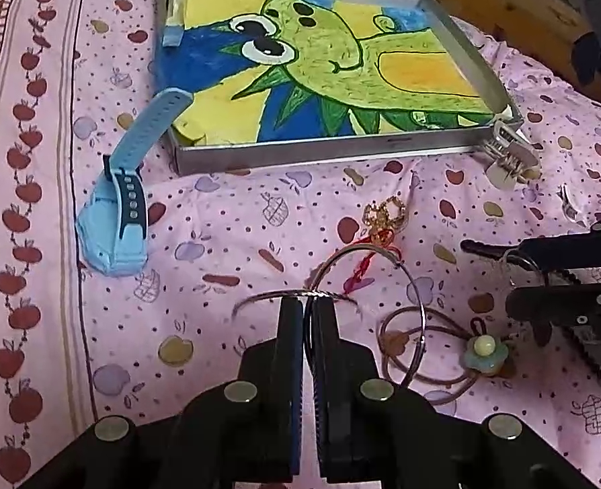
Question: i need the depth for the pink apple-print bedsheet @ x=243, y=218
a) 4.7 inches b) 10.8 inches c) 16.4 inches d) 7.1 inches
Answer: b)

Question: For the spot at x=254, y=290 and the spot at x=452, y=175, whose distance to the camera is larger?
a) the spot at x=452, y=175 b) the spot at x=254, y=290
Answer: a)

Question: Give me the range from the camera to the spot at x=156, y=105.
a) 8.1 inches b) 4.0 inches
Answer: a)

